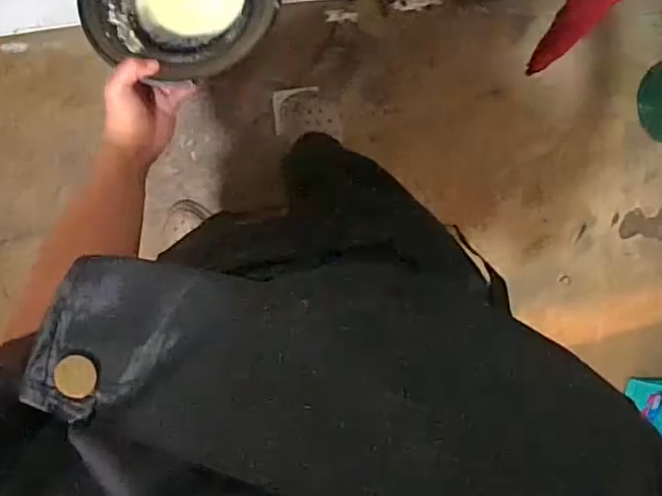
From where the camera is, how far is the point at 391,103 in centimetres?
130.8

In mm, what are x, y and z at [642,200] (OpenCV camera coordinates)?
(754, -86, 1378)

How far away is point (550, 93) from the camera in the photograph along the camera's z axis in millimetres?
1324

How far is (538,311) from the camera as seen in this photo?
4.949ft

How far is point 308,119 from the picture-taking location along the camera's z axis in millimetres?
1240

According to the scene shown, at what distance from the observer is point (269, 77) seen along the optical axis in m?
1.229

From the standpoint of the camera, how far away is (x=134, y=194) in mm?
516

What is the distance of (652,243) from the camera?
1398 mm

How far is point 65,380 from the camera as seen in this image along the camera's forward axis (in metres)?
0.202

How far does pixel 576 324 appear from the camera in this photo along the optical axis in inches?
57.30
